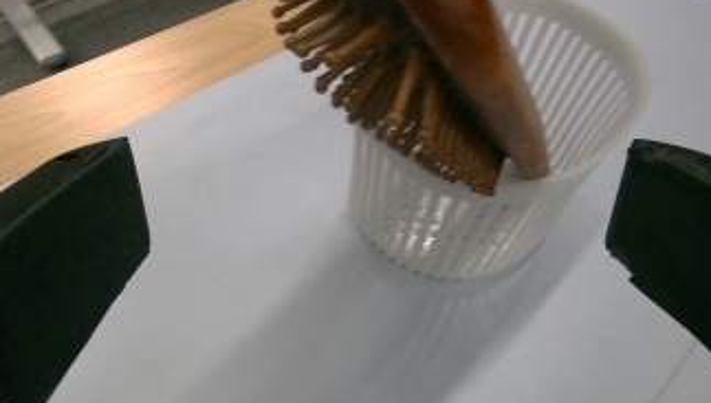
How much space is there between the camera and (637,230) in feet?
0.279

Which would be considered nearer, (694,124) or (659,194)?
(659,194)

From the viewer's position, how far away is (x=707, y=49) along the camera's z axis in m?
0.388

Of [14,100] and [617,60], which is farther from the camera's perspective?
[14,100]

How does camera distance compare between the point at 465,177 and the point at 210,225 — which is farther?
the point at 210,225

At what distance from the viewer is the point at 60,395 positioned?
20.0cm

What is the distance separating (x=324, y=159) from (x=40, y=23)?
1.419 meters

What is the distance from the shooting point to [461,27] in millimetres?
80

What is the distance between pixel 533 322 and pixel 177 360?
172 mm

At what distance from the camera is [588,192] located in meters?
0.290

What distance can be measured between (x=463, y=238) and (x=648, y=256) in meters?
0.127

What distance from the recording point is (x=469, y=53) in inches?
3.33

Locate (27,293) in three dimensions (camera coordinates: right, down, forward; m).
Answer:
(-0.043, 0.012, 0.061)

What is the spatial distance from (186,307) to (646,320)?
0.756 ft

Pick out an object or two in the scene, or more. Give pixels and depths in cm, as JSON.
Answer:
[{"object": "white slatted plastic basket", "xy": [491, 210], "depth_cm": 18.6}, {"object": "brown wooden hairbrush", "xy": [428, 45], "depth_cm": 8.9}]

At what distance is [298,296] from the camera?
23.7 cm

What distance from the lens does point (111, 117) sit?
0.317 meters

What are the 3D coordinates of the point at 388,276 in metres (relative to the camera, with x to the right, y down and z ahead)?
(0.017, 0.039, 0.247)
